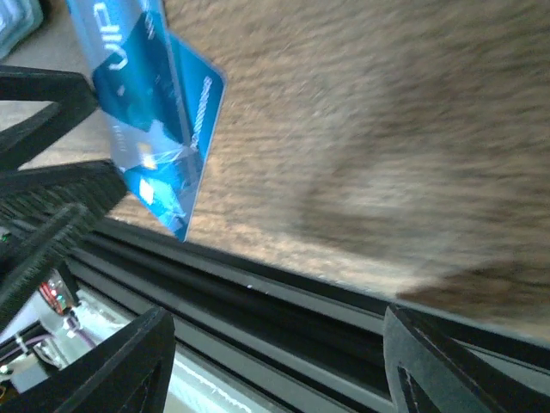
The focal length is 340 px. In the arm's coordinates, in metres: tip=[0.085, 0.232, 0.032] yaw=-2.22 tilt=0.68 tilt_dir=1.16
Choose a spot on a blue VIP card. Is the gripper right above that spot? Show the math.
Blue VIP card: pixel (159, 90)
Going straight down, the gripper lands at: (321, 282)
Gap right in the picture ≈ -0.065 m
Gap up in the picture ≈ 0.051 m
Picture right, in the arm's axes = (cos(yaw), sin(yaw)) = (cos(-2.22), sin(-2.22)) = (-0.605, -0.797)
Picture up, in the arm's axes = (-sin(yaw), cos(yaw)) = (0.797, -0.605)
Move = gap right * picture right + gap up * picture up = -0.065 * (-0.605, -0.797) + 0.051 * (0.797, -0.605) = (0.080, 0.021) m
Target = tip + move = (0.085, 0.232) + (0.080, 0.021) = (0.165, 0.253) m
Distance to move = sqrt(0.080^2 + 0.021^2) = 0.083 m
Lined up (within 0.02 m)? 0.083 >= 0.02, so no
